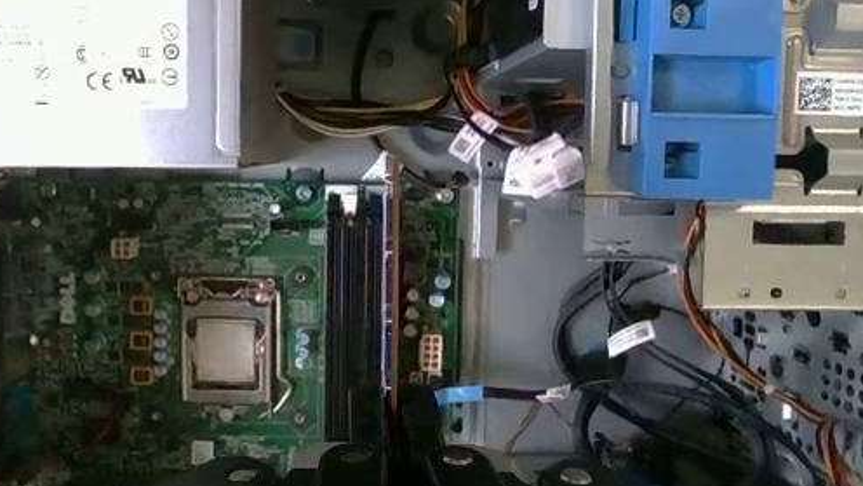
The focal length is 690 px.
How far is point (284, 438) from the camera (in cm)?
36.3
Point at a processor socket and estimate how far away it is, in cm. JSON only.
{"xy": [228, 314], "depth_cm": 35.4}
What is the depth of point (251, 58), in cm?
23.8
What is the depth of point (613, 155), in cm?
20.9
